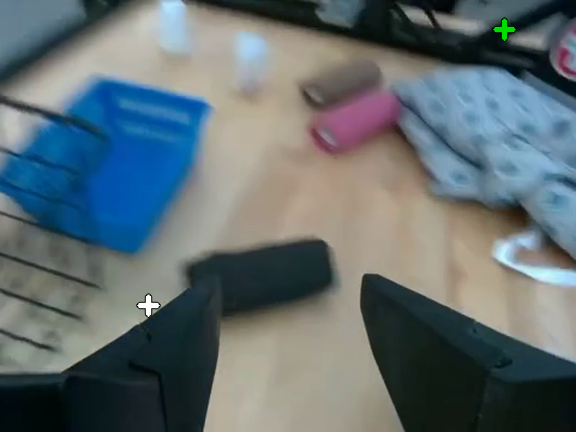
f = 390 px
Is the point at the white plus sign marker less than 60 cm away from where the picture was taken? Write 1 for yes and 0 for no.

1

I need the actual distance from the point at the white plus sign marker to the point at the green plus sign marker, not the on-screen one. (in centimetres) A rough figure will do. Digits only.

56

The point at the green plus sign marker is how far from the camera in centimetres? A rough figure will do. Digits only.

53

